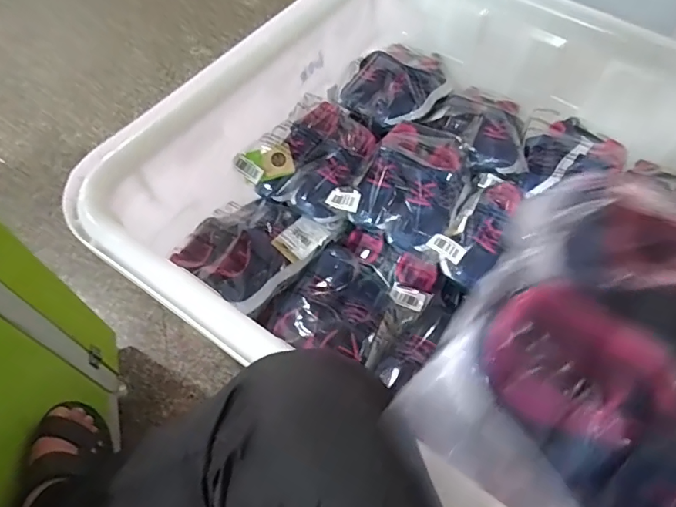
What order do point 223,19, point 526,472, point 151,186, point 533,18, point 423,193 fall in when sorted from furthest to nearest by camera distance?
point 223,19 → point 533,18 → point 423,193 → point 151,186 → point 526,472

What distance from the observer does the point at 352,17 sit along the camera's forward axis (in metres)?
0.81

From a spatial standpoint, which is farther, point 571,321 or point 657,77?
point 657,77

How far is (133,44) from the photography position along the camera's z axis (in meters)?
1.65

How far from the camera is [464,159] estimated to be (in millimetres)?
767

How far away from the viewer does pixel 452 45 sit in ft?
2.88

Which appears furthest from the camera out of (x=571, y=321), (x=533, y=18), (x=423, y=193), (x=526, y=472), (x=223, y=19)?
(x=223, y=19)

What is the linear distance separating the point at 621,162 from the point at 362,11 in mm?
496

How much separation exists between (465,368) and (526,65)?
0.74m

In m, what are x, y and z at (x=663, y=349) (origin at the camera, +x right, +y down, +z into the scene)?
(0.137, 0.040, 0.200)

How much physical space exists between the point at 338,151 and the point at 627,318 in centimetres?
58.1

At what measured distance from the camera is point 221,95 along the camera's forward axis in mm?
648

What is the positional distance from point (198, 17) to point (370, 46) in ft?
3.62

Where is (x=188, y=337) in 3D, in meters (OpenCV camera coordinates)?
(-0.351, 0.198, 1.116)

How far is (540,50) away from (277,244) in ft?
1.81

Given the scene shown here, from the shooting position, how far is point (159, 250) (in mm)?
676

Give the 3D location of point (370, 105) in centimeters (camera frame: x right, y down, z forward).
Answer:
(5.5, -25.1, 81.0)

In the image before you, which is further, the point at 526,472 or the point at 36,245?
the point at 36,245

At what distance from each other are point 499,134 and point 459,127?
2.68 inches

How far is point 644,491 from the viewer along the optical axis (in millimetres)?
204

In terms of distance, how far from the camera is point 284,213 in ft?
2.55

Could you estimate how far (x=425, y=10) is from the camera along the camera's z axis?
2.819 ft

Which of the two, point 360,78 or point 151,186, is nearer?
point 151,186
